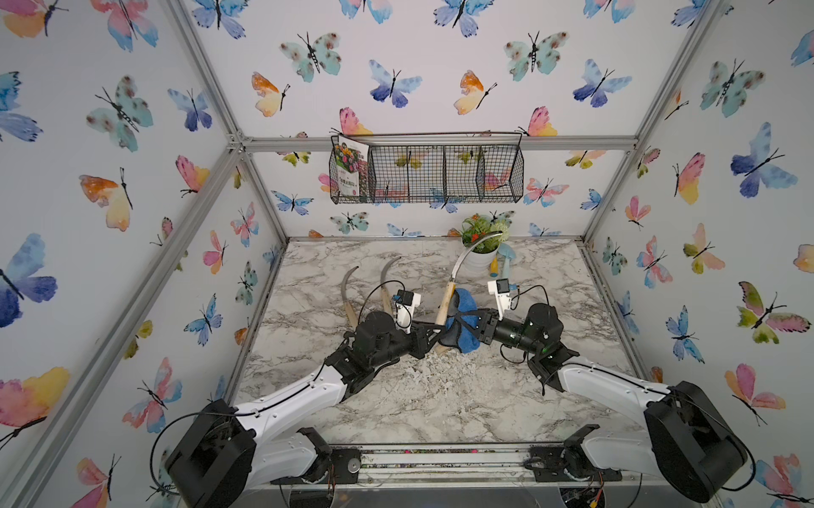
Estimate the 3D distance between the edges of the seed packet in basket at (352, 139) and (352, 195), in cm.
15.5
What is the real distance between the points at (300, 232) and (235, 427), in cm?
90.9
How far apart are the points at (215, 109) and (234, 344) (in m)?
0.671
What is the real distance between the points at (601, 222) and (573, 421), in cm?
71.9
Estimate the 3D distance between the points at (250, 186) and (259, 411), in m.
0.809
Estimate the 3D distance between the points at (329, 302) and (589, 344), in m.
0.823
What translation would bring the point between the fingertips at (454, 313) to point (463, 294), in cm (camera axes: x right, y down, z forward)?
2.1, -4.5, 0.1
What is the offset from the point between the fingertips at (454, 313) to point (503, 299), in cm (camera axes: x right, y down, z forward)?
10.5, -3.7, -4.1
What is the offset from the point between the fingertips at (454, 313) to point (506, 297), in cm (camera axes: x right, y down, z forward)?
11.4, -4.3, -4.2
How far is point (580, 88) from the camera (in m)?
0.860
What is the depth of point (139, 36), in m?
0.650
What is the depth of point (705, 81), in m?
0.737
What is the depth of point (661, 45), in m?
0.772
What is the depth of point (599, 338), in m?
0.968
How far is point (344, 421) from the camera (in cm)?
82.3
